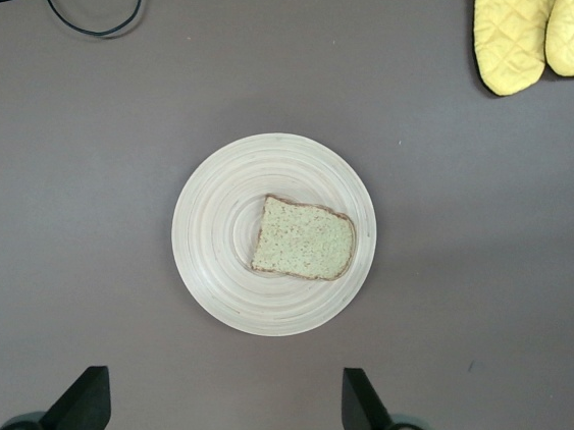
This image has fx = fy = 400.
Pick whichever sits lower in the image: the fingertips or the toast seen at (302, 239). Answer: the fingertips
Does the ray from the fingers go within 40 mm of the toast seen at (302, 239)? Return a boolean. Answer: false
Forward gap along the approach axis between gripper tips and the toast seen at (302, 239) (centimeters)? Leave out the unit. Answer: 43
